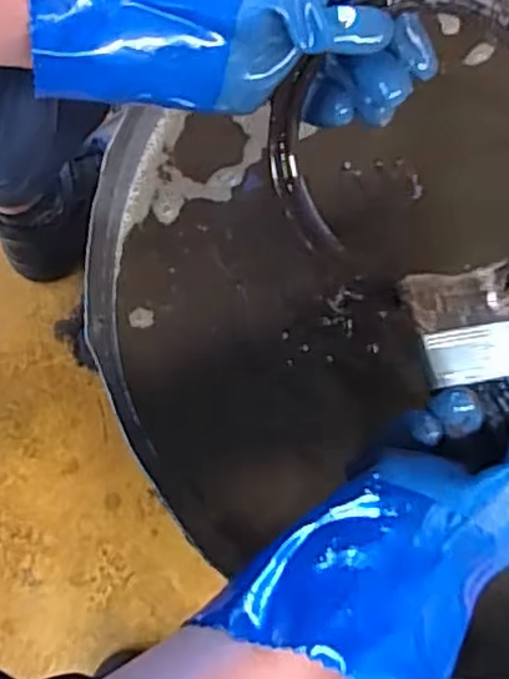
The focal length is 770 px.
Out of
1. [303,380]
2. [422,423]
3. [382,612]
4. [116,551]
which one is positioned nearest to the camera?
[382,612]

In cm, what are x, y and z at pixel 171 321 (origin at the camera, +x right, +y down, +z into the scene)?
(-5.9, -1.3, 53.9)

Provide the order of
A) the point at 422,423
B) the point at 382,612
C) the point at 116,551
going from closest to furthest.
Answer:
the point at 382,612 → the point at 422,423 → the point at 116,551

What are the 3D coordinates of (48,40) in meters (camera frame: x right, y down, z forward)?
(-0.106, -0.154, 0.380)

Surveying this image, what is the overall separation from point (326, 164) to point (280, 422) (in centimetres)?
18.8

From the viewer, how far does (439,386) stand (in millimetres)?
420

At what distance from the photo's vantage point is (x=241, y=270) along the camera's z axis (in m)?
0.538

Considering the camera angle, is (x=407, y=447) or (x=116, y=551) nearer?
(x=407, y=447)

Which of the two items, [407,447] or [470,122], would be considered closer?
[407,447]

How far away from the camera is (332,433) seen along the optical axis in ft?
1.728

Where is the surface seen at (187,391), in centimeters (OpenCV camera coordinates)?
(-4.7, 3.5, 53.7)

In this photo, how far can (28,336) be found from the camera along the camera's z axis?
2.735 ft

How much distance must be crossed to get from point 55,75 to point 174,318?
19.8 centimetres

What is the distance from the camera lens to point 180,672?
0.337 meters

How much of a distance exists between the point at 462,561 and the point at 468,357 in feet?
0.362

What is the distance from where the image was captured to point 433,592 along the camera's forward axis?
346mm

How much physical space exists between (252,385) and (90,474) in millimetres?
335

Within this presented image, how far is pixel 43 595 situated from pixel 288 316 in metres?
0.441

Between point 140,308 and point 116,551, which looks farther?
point 116,551

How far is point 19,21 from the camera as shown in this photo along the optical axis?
382mm

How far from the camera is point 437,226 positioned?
547 mm

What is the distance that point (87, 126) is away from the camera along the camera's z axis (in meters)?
0.669

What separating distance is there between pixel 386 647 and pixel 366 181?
1.099ft
